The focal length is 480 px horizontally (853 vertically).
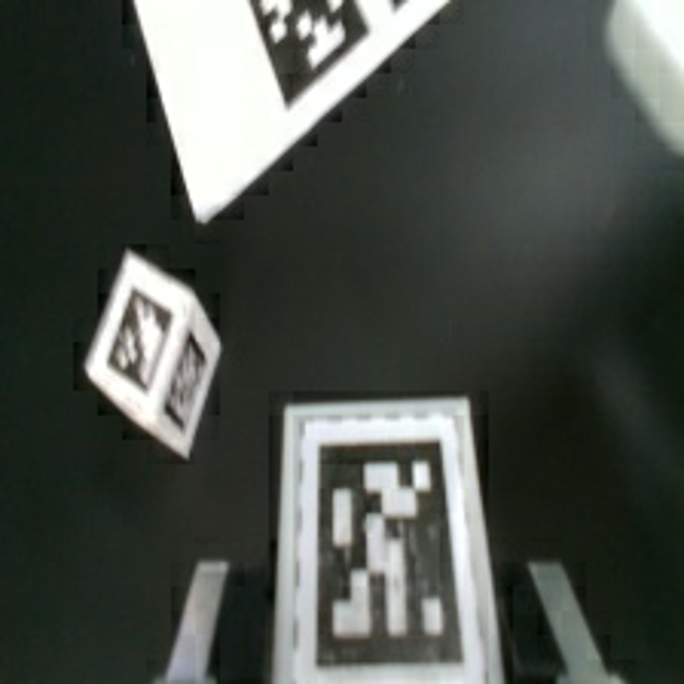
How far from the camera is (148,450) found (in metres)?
0.203

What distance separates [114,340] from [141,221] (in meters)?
0.056

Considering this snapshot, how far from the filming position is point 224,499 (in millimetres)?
195

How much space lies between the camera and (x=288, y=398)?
20.1 cm

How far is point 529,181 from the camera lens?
210 millimetres

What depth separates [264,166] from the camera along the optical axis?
8.90 inches

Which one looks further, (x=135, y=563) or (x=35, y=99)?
(x=35, y=99)

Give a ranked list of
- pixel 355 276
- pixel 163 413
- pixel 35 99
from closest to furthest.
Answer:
1. pixel 163 413
2. pixel 355 276
3. pixel 35 99

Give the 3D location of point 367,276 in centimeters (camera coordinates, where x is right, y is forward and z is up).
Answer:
(0.9, 20.9, 1.5)

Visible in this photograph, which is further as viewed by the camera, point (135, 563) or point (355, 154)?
point (355, 154)

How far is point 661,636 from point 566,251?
0.088 metres

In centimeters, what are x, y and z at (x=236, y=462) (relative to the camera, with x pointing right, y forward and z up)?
(-4.5, 19.8, -2.9)

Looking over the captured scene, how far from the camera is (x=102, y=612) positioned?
19.0cm

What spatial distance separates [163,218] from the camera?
0.741ft

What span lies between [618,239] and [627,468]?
0.179ft

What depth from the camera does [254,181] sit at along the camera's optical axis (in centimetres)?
22.5

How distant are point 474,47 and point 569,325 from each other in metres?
0.086

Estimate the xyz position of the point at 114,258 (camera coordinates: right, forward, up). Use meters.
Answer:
(-0.108, 0.224, 0.020)

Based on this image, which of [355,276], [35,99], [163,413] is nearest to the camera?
[163,413]

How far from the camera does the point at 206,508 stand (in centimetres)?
19.5

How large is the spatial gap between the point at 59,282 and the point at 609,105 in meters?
0.253

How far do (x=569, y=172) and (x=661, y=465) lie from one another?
0.249ft
